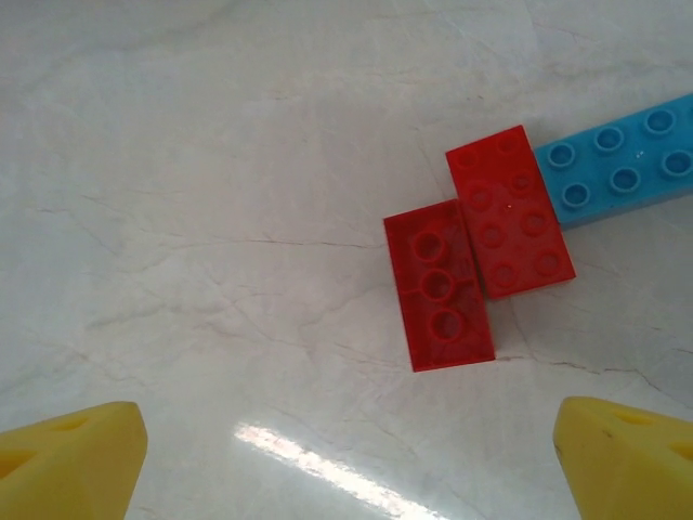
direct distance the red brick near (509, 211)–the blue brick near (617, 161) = 4.0 cm
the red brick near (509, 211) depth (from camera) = 16.3 cm
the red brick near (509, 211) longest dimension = 6.3 cm
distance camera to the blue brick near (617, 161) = 15.2 cm
